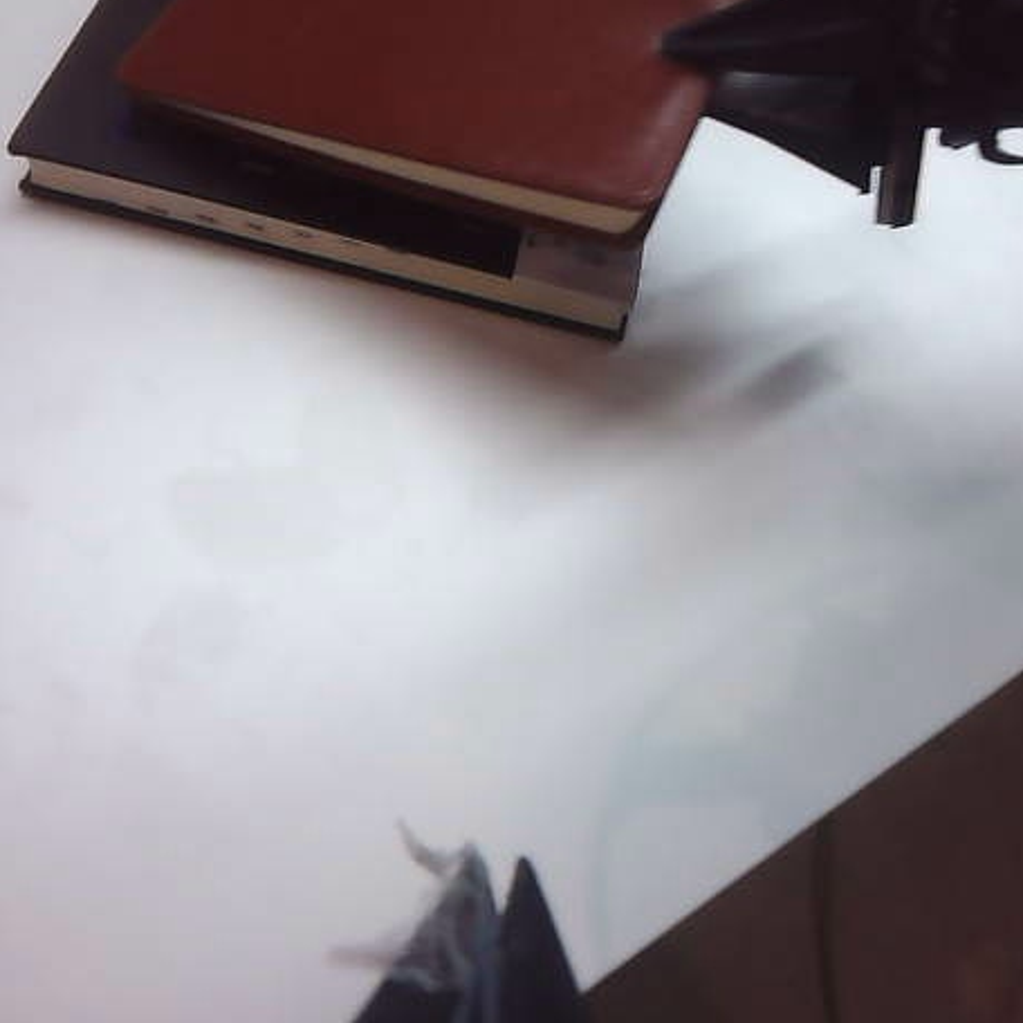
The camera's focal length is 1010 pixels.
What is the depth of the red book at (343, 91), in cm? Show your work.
True span: about 21.9 cm
Opposite edges: (133, 91), (707, 91)
Span in the image = 707 - 133 = 574 px
Distance = focal length * true span / span in the image = 1010 * 21.9 / 574 = 38.5 cm
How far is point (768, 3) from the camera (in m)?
0.35
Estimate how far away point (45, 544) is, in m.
0.34
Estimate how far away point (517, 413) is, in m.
0.41
